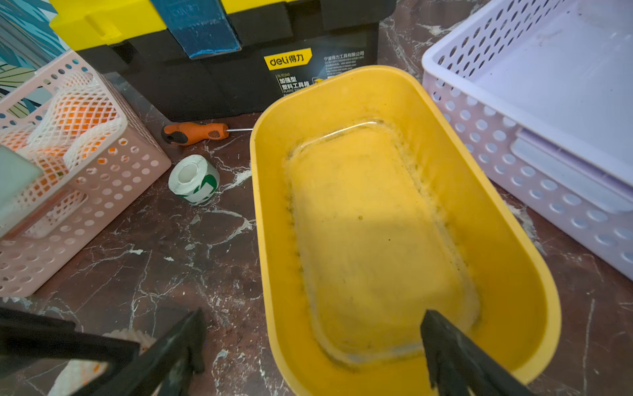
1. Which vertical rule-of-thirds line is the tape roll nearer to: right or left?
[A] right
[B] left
B
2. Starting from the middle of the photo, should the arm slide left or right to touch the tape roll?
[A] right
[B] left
B
